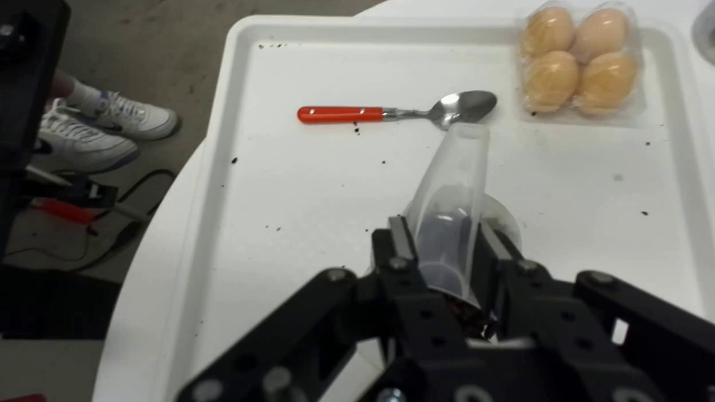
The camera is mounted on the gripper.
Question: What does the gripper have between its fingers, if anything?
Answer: It is holding a clear, tapered plastic cup-like container.

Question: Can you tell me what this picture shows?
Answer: A black gripper holds a clear plastic container over a white tray with dark specks, a spoon and a pack of four egg-like objects, while someone's white sneakers are visible on the floor to the left.

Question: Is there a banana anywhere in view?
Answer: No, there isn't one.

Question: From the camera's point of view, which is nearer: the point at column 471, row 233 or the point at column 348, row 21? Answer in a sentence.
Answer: Pretty sure it's the point at column 471, row 233.

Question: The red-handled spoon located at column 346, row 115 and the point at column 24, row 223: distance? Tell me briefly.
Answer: ~1294 mm

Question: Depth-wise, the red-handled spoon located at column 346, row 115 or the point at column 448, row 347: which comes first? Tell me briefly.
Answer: Looks like the point at column 448, row 347.

